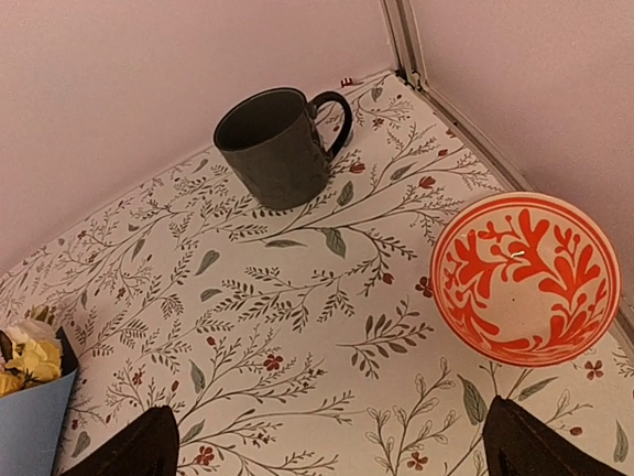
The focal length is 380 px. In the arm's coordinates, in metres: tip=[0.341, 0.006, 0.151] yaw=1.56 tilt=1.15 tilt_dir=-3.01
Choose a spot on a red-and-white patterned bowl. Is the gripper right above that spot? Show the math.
Red-and-white patterned bowl: at (525, 278)
Where the gripper would land: (401, 463)
Error right in the image ≈ 0.101 m
Error up in the image ≈ 0.103 m
Image right, in the arm's axes = (cos(yaw), sin(yaw)) = (cos(1.56), sin(1.56)) = (0.011, 1.000)
Image up, in the arm's axes = (-sin(yaw), cos(yaw)) = (-1.000, 0.011)
Move = error right × image right + error up × image up = 0.101 × (0.011, 1.000) + 0.103 × (-1.000, 0.011) = (-0.102, 0.102) m
New position = tip + move = (0.341, 0.006) + (-0.102, 0.102) = (0.239, 0.108) m
Distance to move = √((-0.102)² + 0.102²) = 0.144 m
Lined up (within 0.02 m)? 0.144 ≥ 0.02, so no
